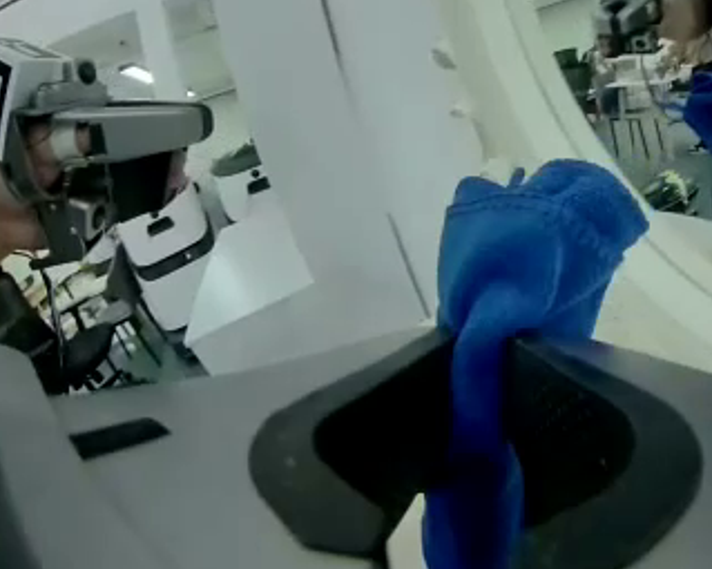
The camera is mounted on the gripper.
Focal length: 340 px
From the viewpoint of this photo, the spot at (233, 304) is 100 cm away.
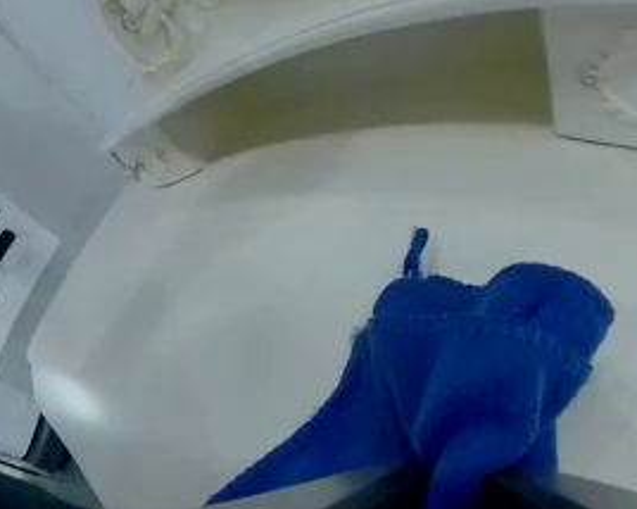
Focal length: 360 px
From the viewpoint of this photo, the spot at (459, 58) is 24 cm away.
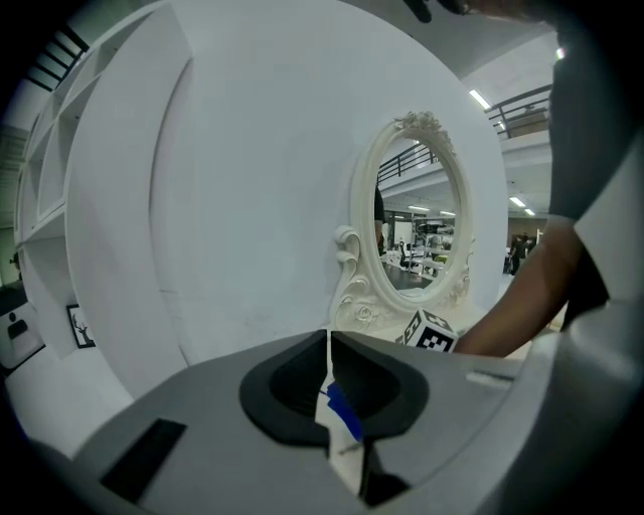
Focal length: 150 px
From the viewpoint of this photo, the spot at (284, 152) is 34 cm away.
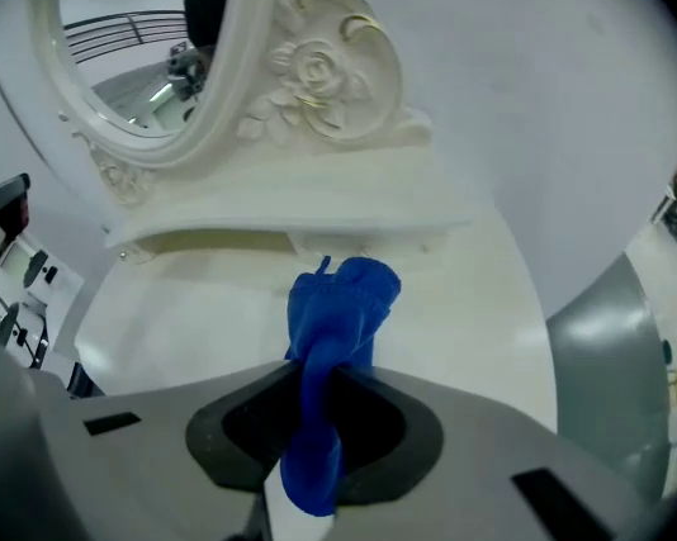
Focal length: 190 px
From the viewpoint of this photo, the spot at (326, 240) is 20 cm away.
